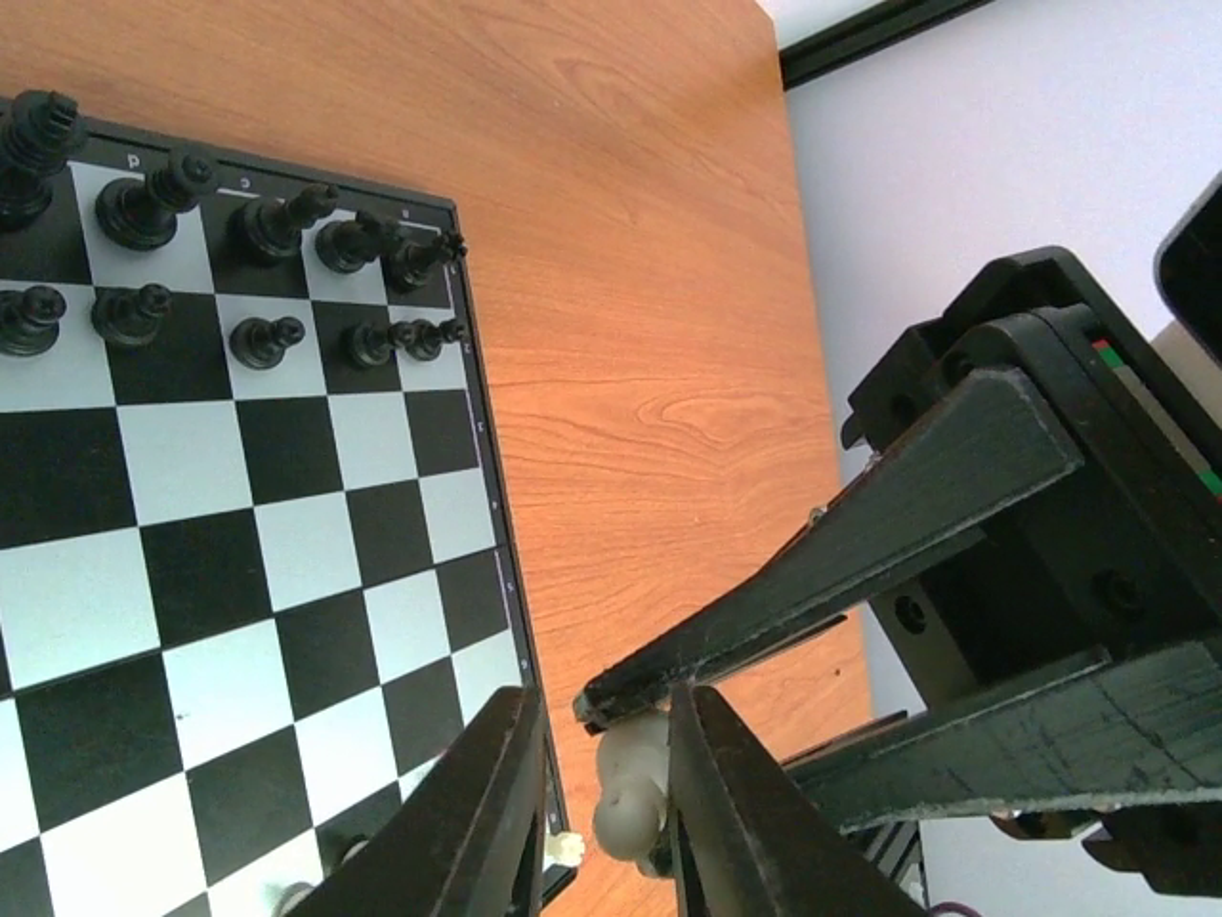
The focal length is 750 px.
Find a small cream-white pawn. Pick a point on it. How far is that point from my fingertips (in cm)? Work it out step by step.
Where the fingertips would meet: pixel (609, 731), depth ~ 9.5 cm
Small cream-white pawn: pixel (634, 753), depth ~ 10.2 cm
Ahead = object depth - fingertip depth = 10.2 - 9.5 = 0.7 cm
Right of the fingertips ~ 0.4 cm
Down from the fingertips ~ 0.6 cm
Total distance = sqrt(ahead**2 + right**2 + down**2) = sqrt(0.7**2 + 0.4**2 + 0.6**2) = 1.0 cm
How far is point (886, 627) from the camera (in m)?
0.160
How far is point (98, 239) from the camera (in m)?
0.193
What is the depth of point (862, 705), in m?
0.652
